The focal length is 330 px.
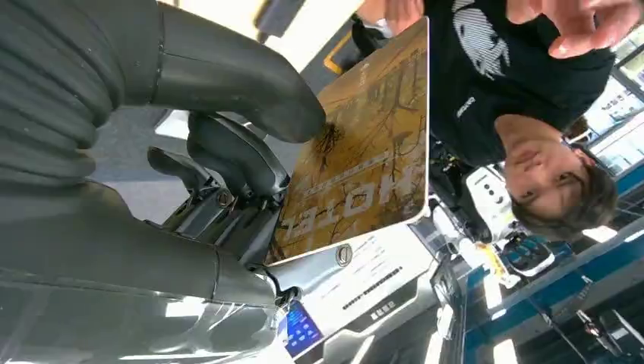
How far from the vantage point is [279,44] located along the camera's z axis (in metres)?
0.517
